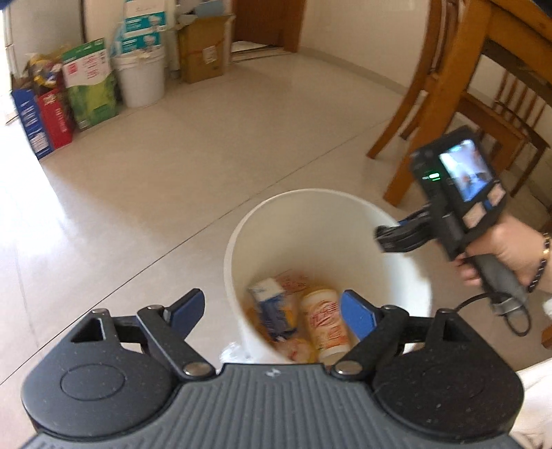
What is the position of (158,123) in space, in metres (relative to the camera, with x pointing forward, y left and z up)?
(0.918, 0.473, 0.442)

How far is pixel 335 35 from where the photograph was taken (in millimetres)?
1598

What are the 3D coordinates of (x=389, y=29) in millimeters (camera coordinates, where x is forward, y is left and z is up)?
(1301, -820, 1442)

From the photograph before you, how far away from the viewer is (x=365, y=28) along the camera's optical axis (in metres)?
1.413

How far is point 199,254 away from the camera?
563 millimetres

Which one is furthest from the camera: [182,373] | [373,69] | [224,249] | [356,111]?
[373,69]

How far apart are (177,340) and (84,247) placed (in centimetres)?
64.8

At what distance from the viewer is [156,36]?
2.774ft

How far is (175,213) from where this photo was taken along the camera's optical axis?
2.066 ft

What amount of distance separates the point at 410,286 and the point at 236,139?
75.8 cm

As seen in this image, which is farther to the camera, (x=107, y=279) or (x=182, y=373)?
(x=107, y=279)

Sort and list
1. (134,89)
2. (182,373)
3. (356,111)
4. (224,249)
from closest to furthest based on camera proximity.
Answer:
1. (182,373)
2. (224,249)
3. (134,89)
4. (356,111)

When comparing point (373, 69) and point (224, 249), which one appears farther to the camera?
point (373, 69)

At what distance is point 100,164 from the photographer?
29.05 inches

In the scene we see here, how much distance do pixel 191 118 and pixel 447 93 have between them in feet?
2.962

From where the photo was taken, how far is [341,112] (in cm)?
109.7

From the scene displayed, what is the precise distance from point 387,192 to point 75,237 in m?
0.905

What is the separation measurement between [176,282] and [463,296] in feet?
2.281

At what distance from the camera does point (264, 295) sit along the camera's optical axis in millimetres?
371

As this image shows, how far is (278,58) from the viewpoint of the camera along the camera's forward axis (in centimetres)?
163.7

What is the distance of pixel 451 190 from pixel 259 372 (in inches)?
7.11

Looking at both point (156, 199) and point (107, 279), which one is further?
point (156, 199)

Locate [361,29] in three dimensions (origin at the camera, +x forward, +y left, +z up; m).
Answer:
(1.435, -0.648, 1.522)
